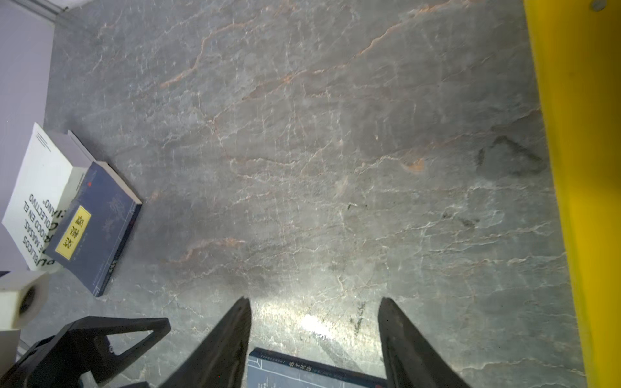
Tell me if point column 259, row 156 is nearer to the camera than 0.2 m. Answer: no
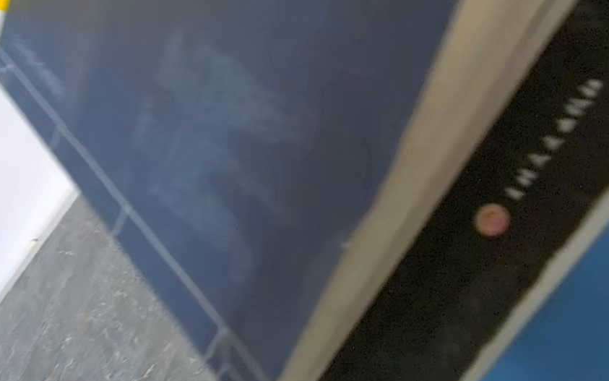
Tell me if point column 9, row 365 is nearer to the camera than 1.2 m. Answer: yes
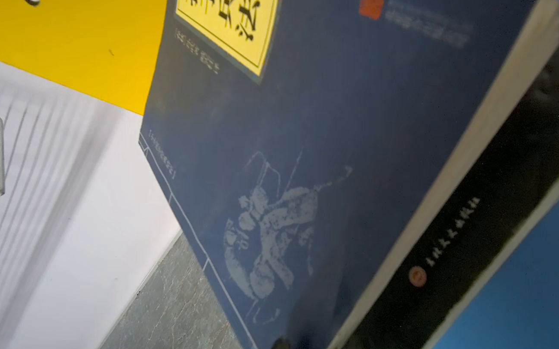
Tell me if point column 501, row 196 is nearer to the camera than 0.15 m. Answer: yes
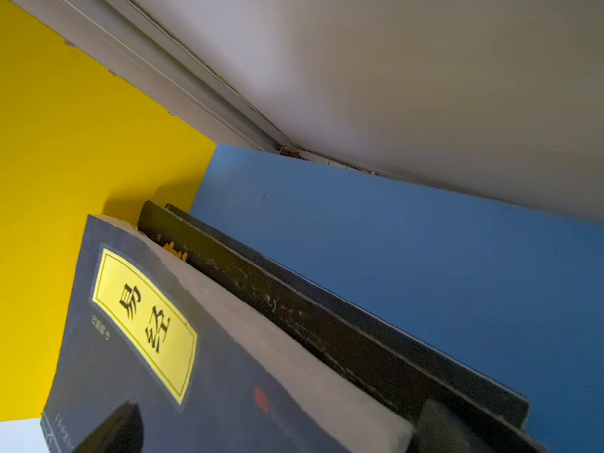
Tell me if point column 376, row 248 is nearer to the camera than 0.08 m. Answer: no
